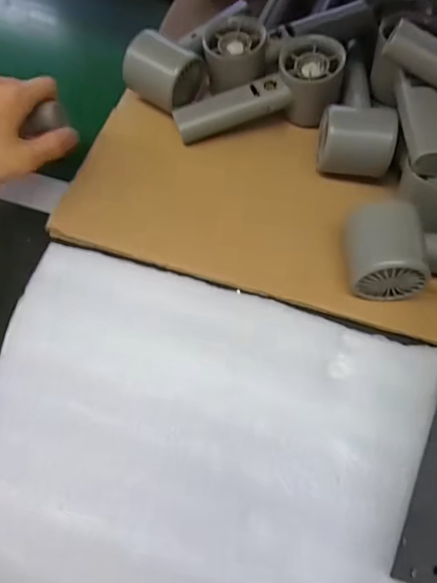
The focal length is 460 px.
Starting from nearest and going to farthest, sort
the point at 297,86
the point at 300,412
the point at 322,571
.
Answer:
1. the point at 322,571
2. the point at 300,412
3. the point at 297,86

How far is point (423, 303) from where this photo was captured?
369 mm

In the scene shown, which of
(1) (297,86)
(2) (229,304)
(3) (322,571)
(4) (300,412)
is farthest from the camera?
(1) (297,86)

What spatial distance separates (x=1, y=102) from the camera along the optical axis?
336mm

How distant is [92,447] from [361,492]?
181 millimetres

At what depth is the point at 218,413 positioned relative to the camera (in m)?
0.320

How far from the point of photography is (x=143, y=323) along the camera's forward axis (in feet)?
1.155

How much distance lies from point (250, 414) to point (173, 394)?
0.056m

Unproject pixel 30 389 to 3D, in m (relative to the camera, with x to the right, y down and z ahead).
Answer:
(-0.132, 0.069, 0.323)

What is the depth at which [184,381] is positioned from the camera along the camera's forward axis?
13.05 inches

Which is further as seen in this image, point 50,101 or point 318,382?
point 50,101

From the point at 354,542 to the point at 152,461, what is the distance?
0.455 feet

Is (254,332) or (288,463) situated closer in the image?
(288,463)

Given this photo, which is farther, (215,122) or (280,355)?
(215,122)

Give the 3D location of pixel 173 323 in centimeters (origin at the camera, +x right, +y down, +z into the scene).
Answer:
(-3.4, 2.5, 35.1)

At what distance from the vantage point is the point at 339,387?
0.330 metres

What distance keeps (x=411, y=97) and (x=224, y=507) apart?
338mm

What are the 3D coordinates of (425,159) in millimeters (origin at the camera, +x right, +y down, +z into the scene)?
(152, -97, 339)

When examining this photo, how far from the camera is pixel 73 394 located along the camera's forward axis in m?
0.326

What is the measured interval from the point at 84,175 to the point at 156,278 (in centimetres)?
12.7

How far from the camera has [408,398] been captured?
1.068ft

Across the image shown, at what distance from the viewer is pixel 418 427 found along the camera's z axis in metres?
0.317

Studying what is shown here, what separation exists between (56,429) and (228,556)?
0.139 meters
